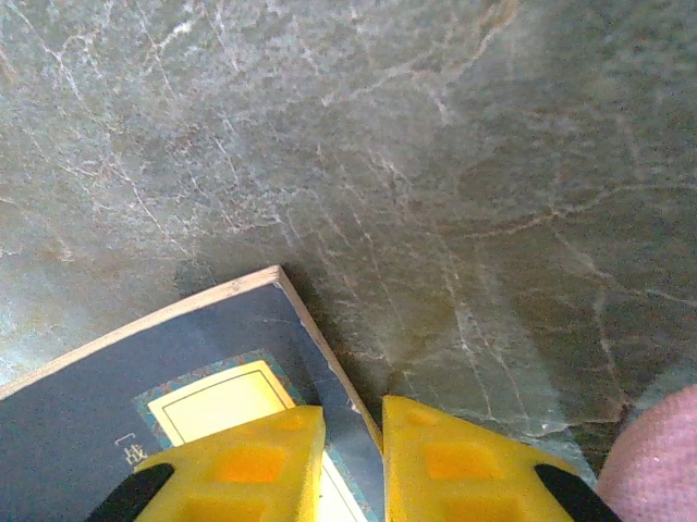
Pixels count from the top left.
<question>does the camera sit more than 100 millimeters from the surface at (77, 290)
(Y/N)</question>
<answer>Y.</answer>
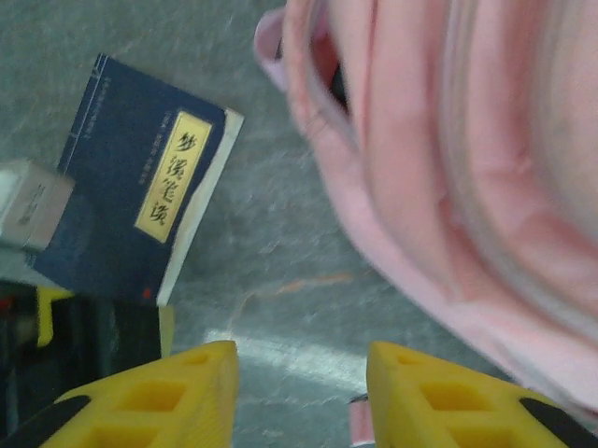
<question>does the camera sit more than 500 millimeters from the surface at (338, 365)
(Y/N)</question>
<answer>N.</answer>
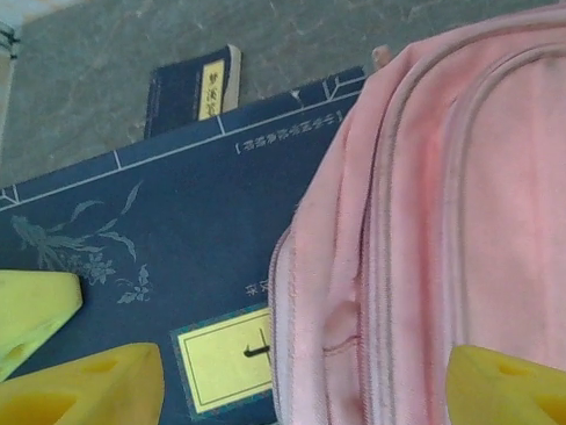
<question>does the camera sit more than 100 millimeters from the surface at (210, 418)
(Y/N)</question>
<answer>Y.</answer>
